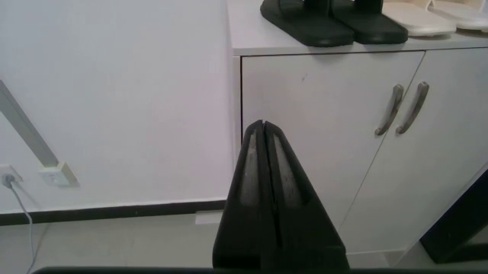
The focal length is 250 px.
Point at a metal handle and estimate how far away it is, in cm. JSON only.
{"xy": [422, 90], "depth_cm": 35.5}
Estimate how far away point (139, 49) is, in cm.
56.6
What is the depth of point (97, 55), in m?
0.56
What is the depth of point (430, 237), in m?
0.84
